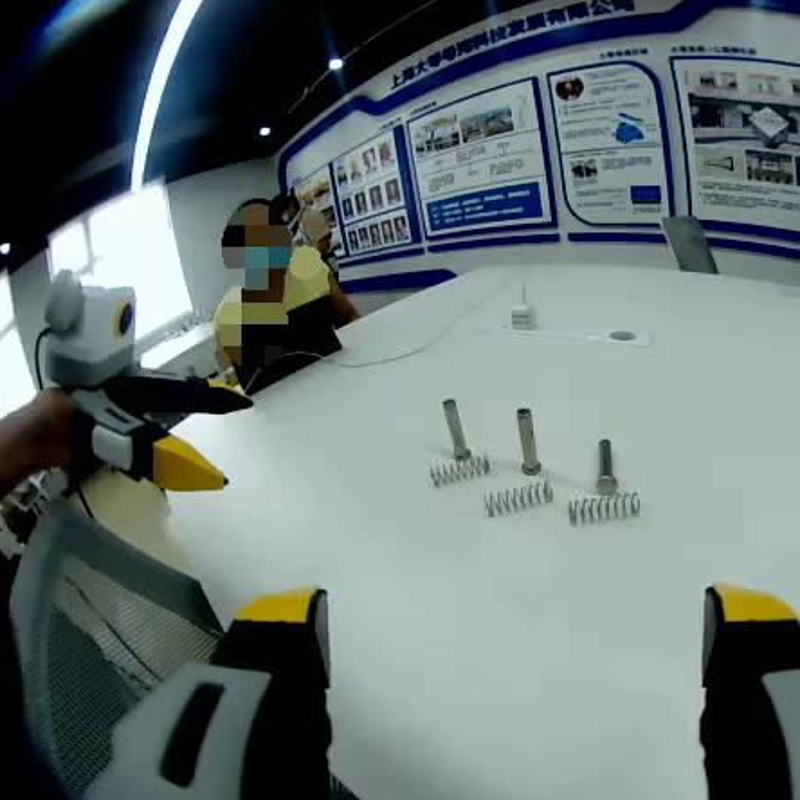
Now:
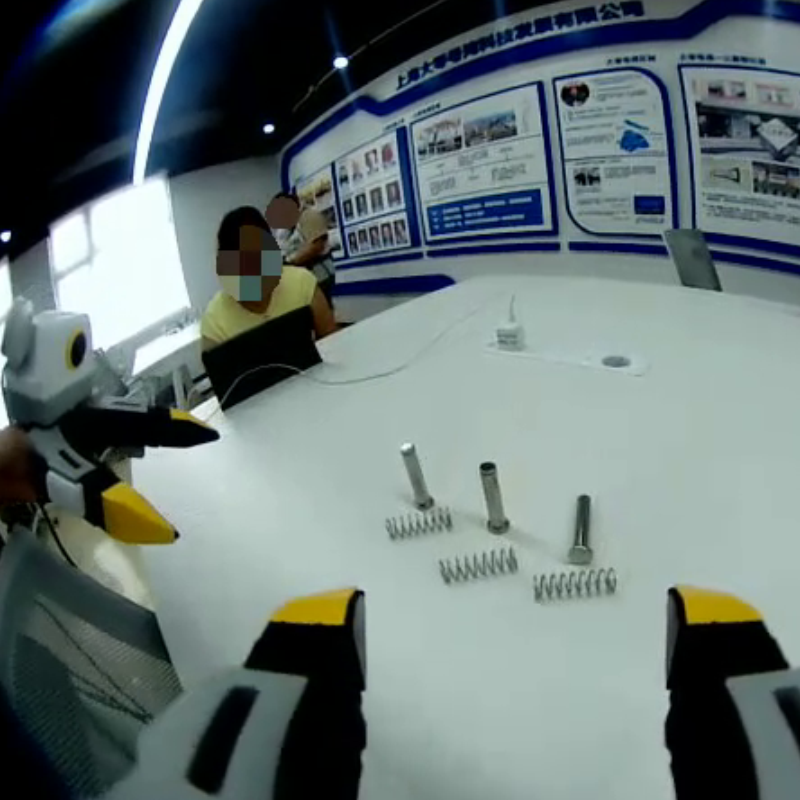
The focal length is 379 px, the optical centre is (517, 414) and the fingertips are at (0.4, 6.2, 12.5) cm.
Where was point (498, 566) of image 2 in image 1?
[535, 497]
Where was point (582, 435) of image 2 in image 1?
[598, 395]
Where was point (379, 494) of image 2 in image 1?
[418, 451]
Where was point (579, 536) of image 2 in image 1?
[604, 469]
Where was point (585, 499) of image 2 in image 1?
[606, 443]
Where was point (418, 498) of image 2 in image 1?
[457, 449]
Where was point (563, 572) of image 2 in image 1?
[593, 497]
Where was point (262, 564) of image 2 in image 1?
[296, 522]
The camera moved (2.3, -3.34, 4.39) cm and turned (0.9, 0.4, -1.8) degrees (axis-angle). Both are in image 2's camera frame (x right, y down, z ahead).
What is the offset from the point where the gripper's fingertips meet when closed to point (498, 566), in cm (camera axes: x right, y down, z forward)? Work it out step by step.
Same point in image 1: (535, 497)
Lens distortion: too large to triangulate
Depth by eye ≈ 24.5 cm
Right of the camera ≈ -1.3 cm
Down from the camera ≈ 10.4 cm
Offset = (right, down, depth) - fingertips = (-1.3, 10.4, 24.5) - (0.4, 6.2, 12.5) = (-1.7, 4.2, 12.0) cm
Between the fingers? no
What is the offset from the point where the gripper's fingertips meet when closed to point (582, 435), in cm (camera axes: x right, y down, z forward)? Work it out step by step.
Same point in image 1: (598, 395)
Lens distortion: small
Corrected for the turn = (598, 395) rotated by (-0.9, -0.4, 1.8) degrees = (596, 403)
Shift in y = 403 - 435 = -32 px
Pixels from centre = 403 - 414 = -11 px
Depth = (focal length * move down - pixels from centre * move ahead) / shift = (379 * (-3.34) - (-11) * 4.39) / (-32) = (-1265.86 - (-48.29)) / (-32) = -1217.57 / (-32) = 38.0 cm
Right of the camera = (x - centre x) * depth / focal length = (582 - 517) * 38.0 / 379 = 6.5 cm
Down from the camera = (y - centre y) * depth / focal length = (435 - 414) * 38.0 / 379 = 2.1 cm
Offset = (right, down, depth) - fingertips = (6.5, 2.1, 38.0) - (0.4, 6.2, 12.5) = (6.1, -4.1, 25.5) cm
Between the fingers? no
